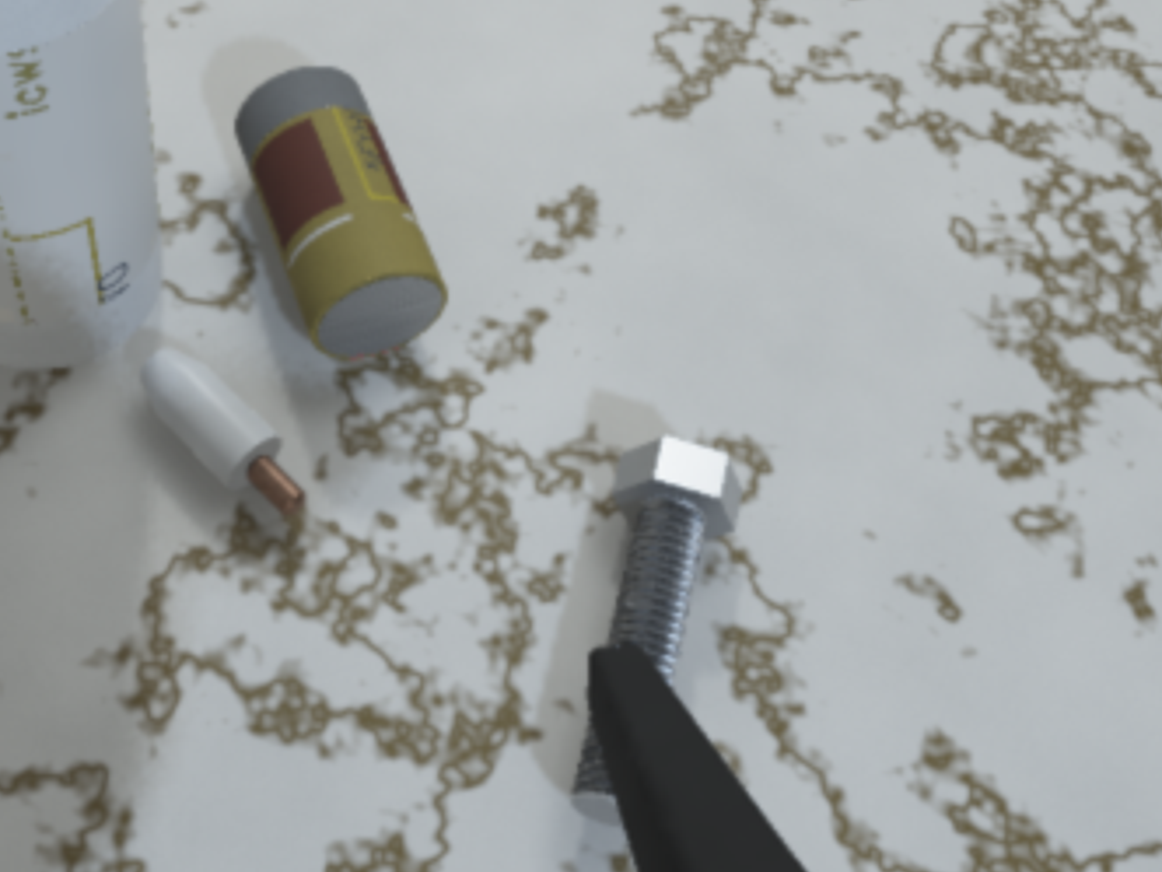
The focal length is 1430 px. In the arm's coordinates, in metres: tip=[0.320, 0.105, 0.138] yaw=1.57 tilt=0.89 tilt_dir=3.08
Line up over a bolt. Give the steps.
Bolt: at (663, 558)
Where the gripper would land, going straight down: (269, 828)
Error right in the image ~ 0.064 m
Error up in the image ~ 0.037 m
Image right, in the arm's axes = (cos(yaw), sin(yaw)) = (cos(1.57), sin(1.57)) = (0.001, 1.000)
Image up, in the arm's axes = (-sin(yaw), cos(yaw)) = (-1.000, 0.001)
Move = error right * image right + error up * image up = 0.064 * (0.001, 1.000) + 0.037 * (-1.000, 0.001) = (-0.037, 0.064) m
Goal = tip + move = (0.320, 0.105) + (-0.037, 0.064) = (0.283, 0.169) m
Length of the move = sqrt((-0.037)**2 + 0.064**2) = 0.074 m
Already lined up (within 0.02 m)? 0.074 >= 0.02, so no
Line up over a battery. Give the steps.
Battery: at (337, 215)
Where the gripper would land, going straight down: (269, 828)
Error right in the image ~ 0.013 m
Error up in the image ~ 0.098 m
Image right, in the arm's axes = (cos(yaw), sin(yaw)) = (cos(1.57), sin(1.57)) = (0.001, 1.000)
Image up, in the arm's axes = (-sin(yaw), cos(yaw)) = (-1.000, 0.001)
Move = error right * image right + error up * image up = 0.013 * (0.001, 1.000) + 0.098 * (-1.000, 0.001) = (-0.098, 0.013) m
Goal = tip + move = (0.320, 0.105) + (-0.098, 0.013) = (0.222, 0.118) m
Length of the move = sqrt((-0.098)**2 + 0.013**2) = 0.099 m
Already lined up (within 0.02 m)? 0.099 >= 0.02, so no
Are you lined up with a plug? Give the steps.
Plug: at (218, 428)
Where the gripper would land, going straight down: (269, 828)
Error right in the image ~ -0.008 m
Error up in the image ~ 0.063 m
Image right, in the arm's axes = (cos(yaw), sin(yaw)) = (cos(1.57), sin(1.57)) = (0.001, 1.000)
Image up, in the arm's axes = (-sin(yaw), cos(yaw)) = (-1.000, 0.001)
Move = error right * image right + error up * image up = -0.008 * (0.001, 1.000) + 0.063 * (-1.000, 0.001) = (-0.063, -0.008) m
Goal = tip + move = (0.320, 0.105) + (-0.063, -0.008) = (0.257, 0.097) m
Length of the move = sqrt((-0.063)**2 + (-0.008)**2) = 0.064 m
Lined up (within 0.02 m)? 0.064 >= 0.02, so no
